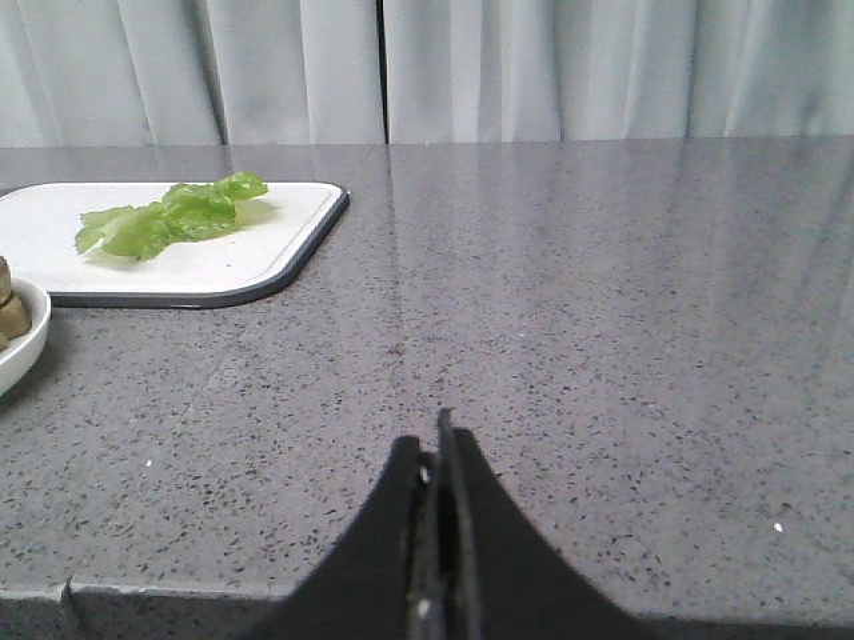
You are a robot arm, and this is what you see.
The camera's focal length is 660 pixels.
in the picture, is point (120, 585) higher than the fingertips No.
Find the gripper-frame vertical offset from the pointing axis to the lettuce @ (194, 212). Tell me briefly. Move 33 millimeters down.
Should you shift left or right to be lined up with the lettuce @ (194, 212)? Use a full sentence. To bring the tool in line with the lettuce @ (194, 212), nudge it left.
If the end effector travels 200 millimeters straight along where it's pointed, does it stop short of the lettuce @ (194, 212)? Yes.
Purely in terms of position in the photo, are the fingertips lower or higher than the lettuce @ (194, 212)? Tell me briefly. The fingertips are lower in the photo.
